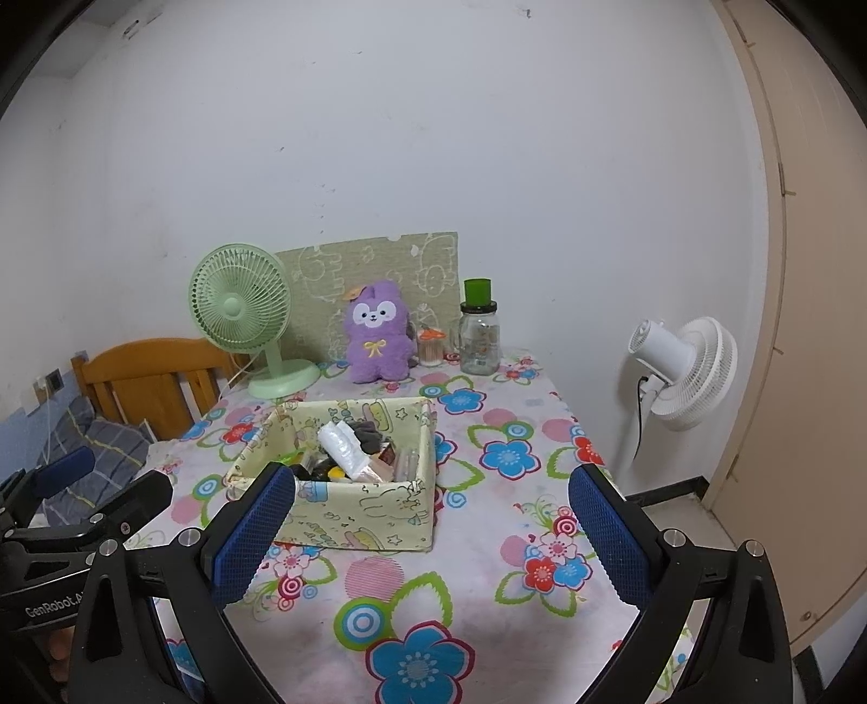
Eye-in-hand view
1. Turn the picture a quarter turn counterclockwise: would the purple plush toy be below or above the white floor fan @ (691, 363)?
below
2. Does moving the purple plush toy leftward, as the camera sees it, eat into the gap between it and the white floor fan @ (691, 363)?
no
